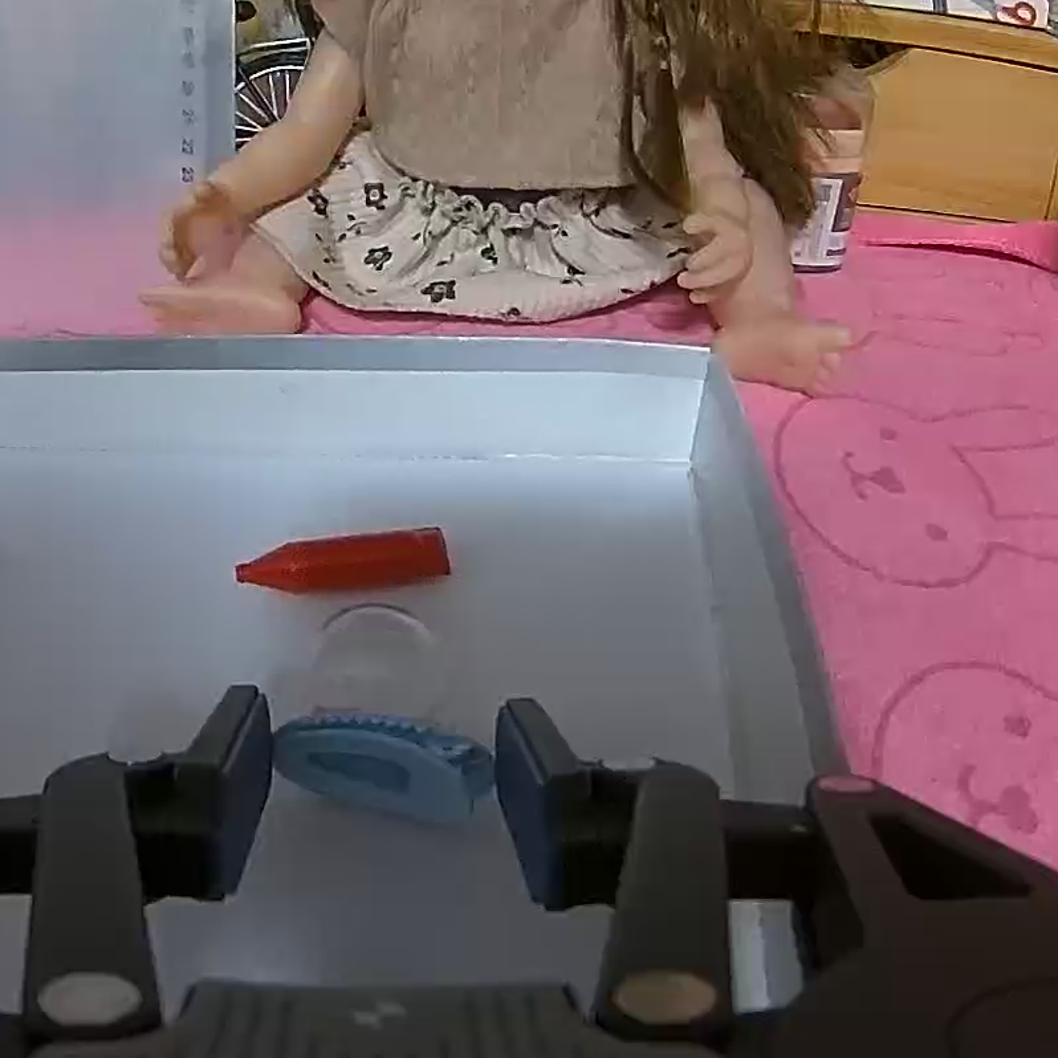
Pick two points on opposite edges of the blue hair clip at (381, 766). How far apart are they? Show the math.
Actual size ≈ 1.6 cm
Endpoints: (372, 809), (392, 718)
Size in the image = √((392 − 372)² + (809 − 718)²) = 93 px
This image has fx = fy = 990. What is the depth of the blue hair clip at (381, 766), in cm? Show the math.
Depth = focal length × actual size / size in the image = 990 × 1.6 / 93 = 17.0 cm
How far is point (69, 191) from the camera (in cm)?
33.2
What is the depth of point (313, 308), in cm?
32.1
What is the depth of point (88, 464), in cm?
25.2
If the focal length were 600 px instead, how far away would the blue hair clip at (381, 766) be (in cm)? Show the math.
Depth = focal length × actual size / size in the image = 600 × 1.6 / 93 = 10.3 cm
